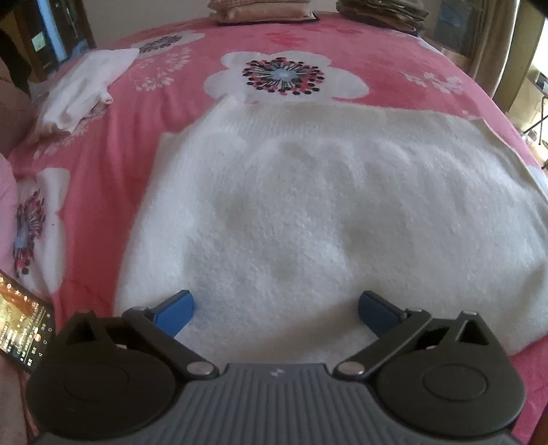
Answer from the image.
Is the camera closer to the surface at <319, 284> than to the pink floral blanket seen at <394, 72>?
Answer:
Yes.
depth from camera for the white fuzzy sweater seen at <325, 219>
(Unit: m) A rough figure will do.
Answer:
0.17 m.
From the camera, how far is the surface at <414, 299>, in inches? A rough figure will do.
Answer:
6 in.
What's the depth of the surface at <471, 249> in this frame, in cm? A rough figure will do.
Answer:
16 cm.
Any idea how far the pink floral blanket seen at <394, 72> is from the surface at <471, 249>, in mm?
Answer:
374 mm.
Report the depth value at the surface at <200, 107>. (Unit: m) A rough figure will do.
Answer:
0.29 m.
